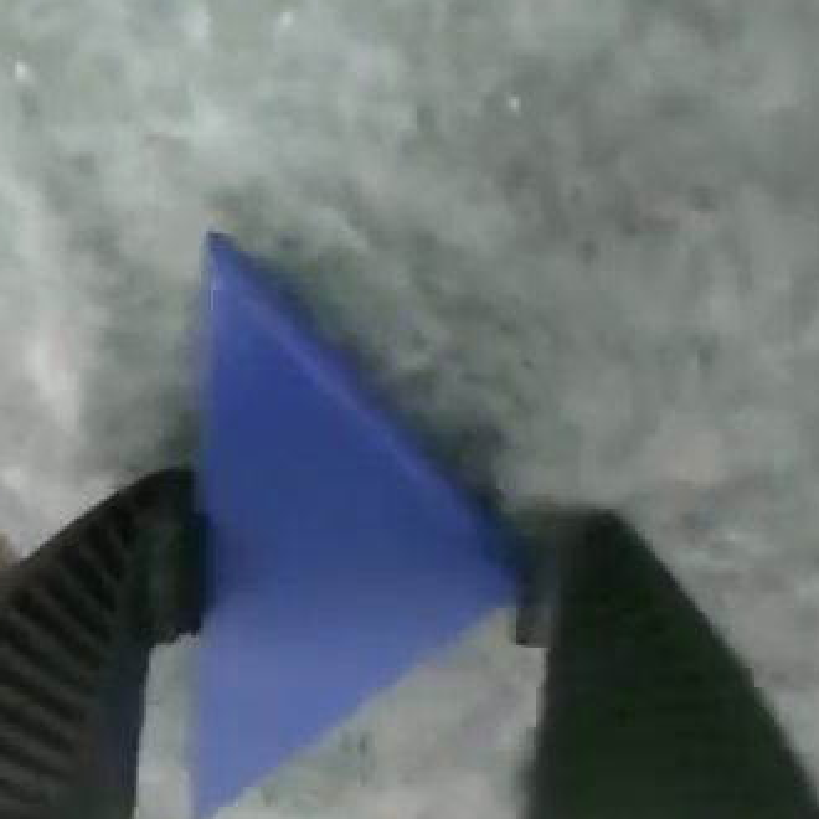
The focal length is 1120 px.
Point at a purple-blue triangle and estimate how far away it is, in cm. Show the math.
Position in the image: (353, 559)
Edges: (206, 527), (496, 532)
Apparent size = sqrt((496 - 206)^2 + (532 - 527)^2) = 290 px
Physical size ≈ 3.0 cm
Depth = focal length * physical size / apparent size = 1120 * 3.0 / 290 = 11.6 cm
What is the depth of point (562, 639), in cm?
9.9
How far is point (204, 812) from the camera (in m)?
0.132
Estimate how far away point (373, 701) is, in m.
0.130
